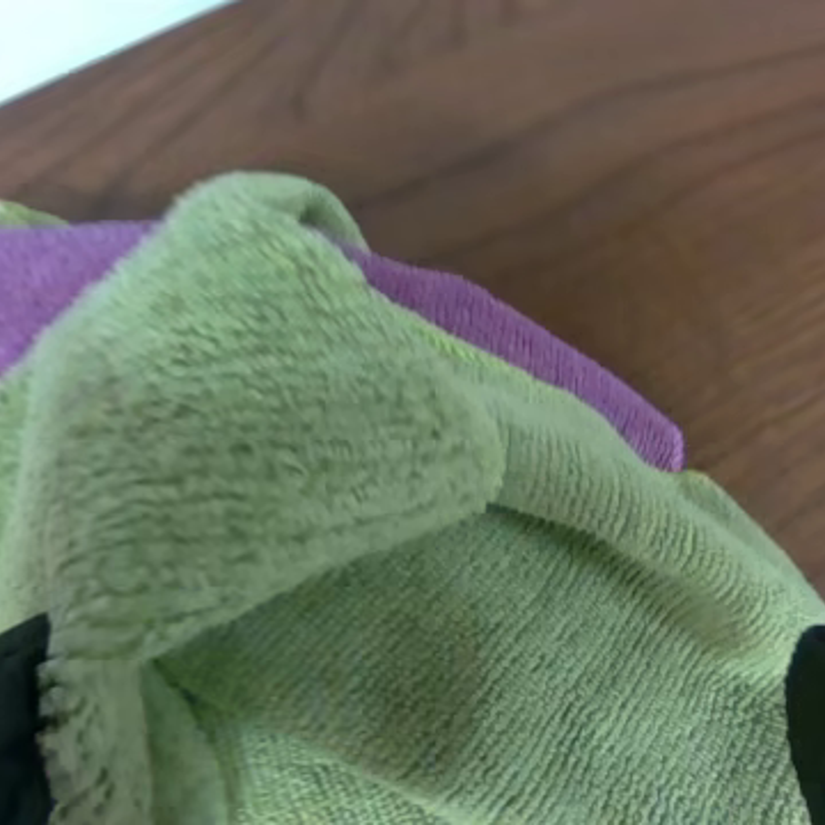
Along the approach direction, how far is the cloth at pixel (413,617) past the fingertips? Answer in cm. Roughly 3.0 centimeters.
